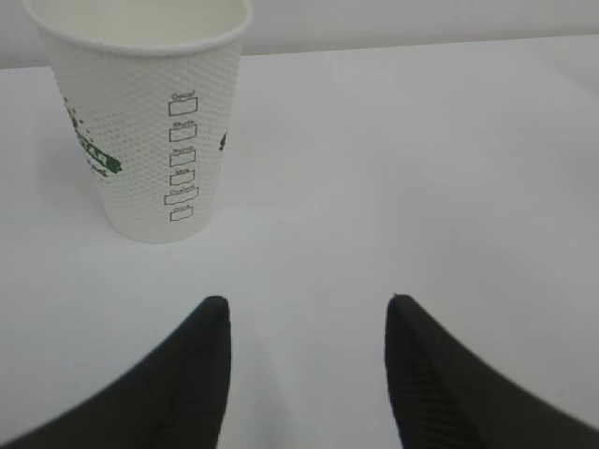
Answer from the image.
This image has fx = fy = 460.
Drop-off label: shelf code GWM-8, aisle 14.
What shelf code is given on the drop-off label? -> The shelf code is GWM-8.
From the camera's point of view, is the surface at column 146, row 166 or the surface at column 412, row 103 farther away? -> the surface at column 412, row 103
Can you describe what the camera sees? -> A white paper cup with green markings and a column of small printed boxes stands on a plain, pale surface at the upper left. Two dark gripper fingers reach in from the bottom edge, and the rest of the surface is empty.
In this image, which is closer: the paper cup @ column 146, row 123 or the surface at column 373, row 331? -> the paper cup @ column 146, row 123
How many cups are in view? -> Just one
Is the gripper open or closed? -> Open
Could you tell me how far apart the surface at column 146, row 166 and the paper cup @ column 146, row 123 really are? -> 2.5 cm
